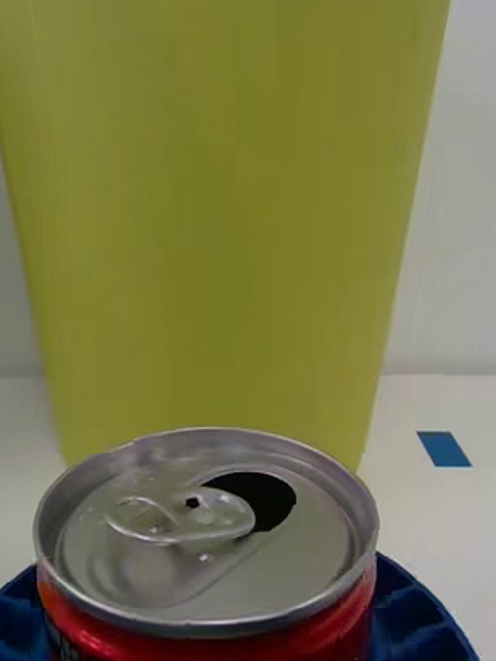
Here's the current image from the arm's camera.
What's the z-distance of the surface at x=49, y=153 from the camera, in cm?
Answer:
21.8 cm.
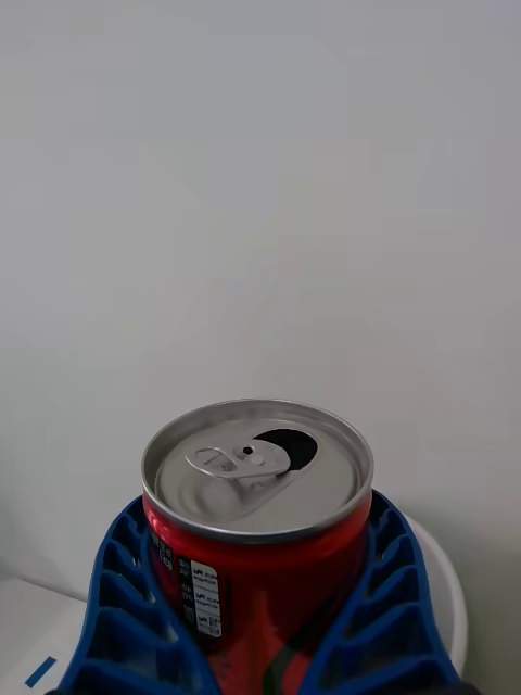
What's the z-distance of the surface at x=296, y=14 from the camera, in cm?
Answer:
24.2 cm.
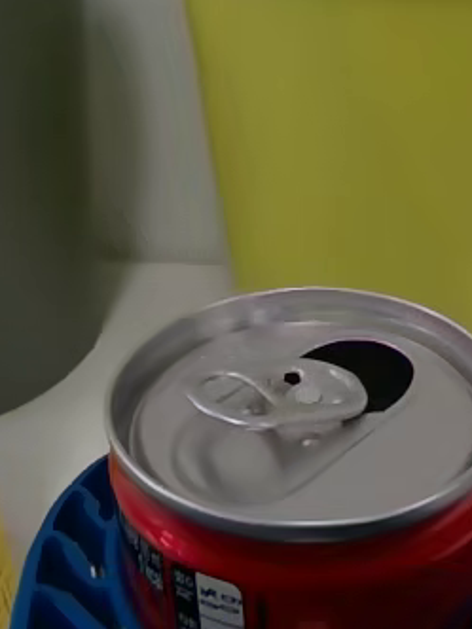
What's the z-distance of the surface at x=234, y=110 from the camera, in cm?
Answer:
26.2 cm.
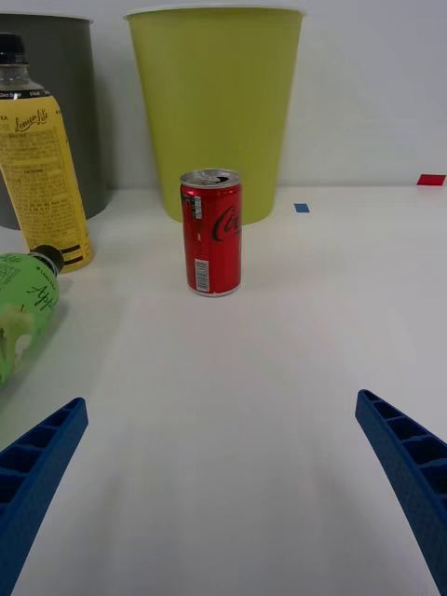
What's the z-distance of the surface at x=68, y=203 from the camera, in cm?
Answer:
35.4 cm.
